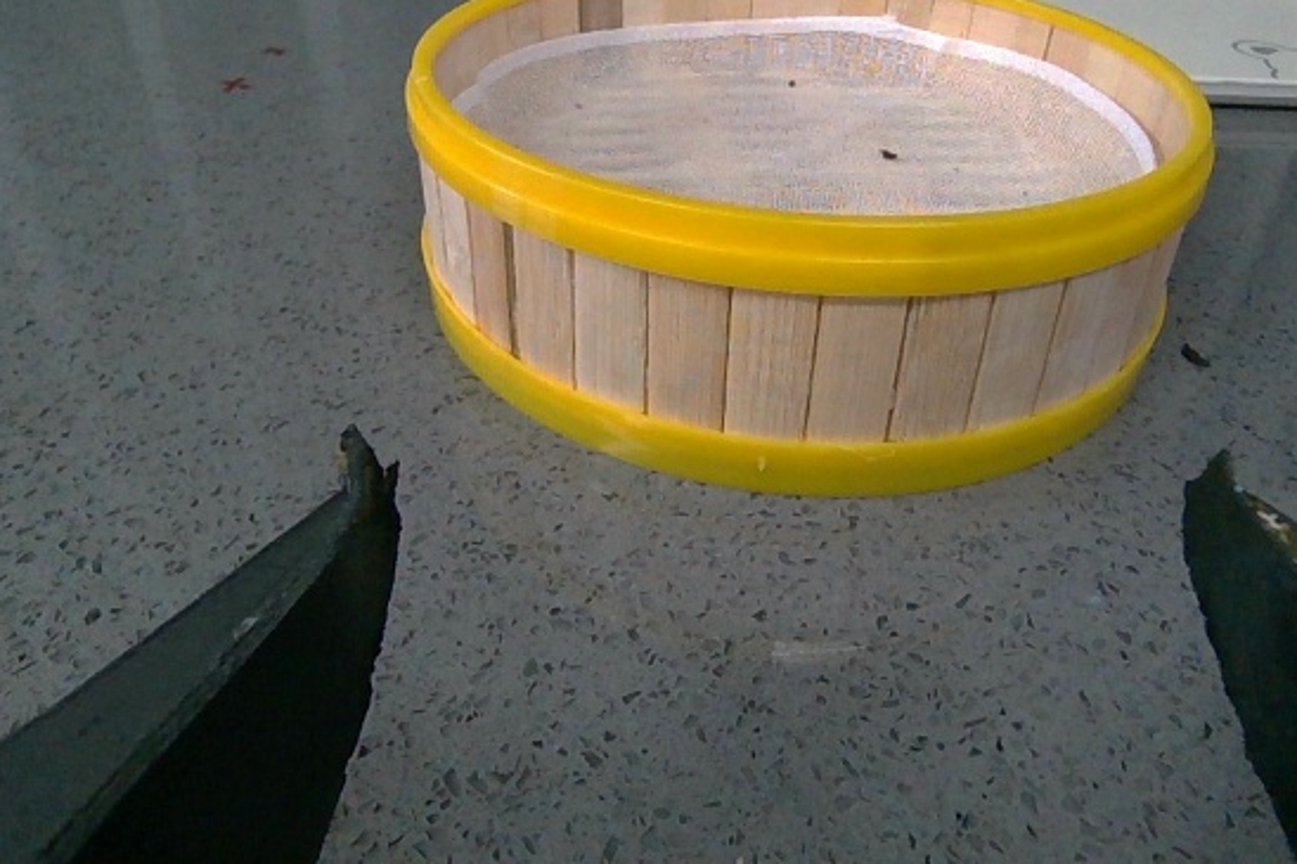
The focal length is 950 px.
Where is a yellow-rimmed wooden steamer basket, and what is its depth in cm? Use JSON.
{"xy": [796, 349], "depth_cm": 19.0}
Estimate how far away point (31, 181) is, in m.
0.323
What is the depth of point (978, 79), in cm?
34.0
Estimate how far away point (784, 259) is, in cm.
17.9
